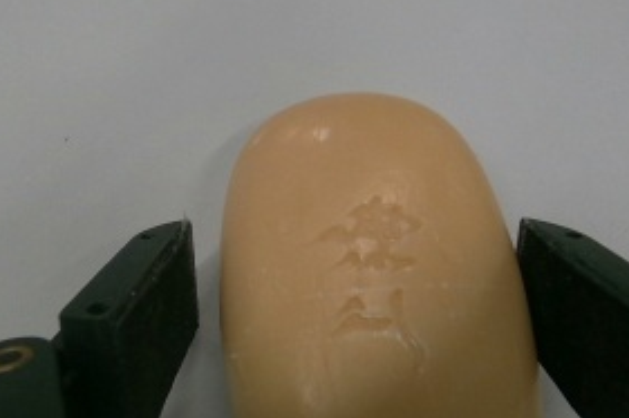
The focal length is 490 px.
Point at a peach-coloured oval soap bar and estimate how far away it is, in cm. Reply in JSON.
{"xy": [379, 329], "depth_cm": 7.2}
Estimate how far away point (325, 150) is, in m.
0.100
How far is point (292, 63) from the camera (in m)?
0.134
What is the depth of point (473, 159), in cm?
9.2
